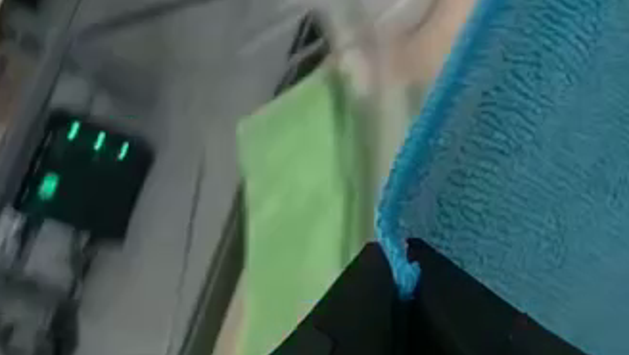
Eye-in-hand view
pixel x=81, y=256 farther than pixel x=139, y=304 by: 50.9 centimeters
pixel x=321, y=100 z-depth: 38.7 centimeters
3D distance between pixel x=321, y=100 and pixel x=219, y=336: 20.6 centimeters
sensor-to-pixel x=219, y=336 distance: 47.8 centimeters
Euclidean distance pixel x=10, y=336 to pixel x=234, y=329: 292.4 centimeters
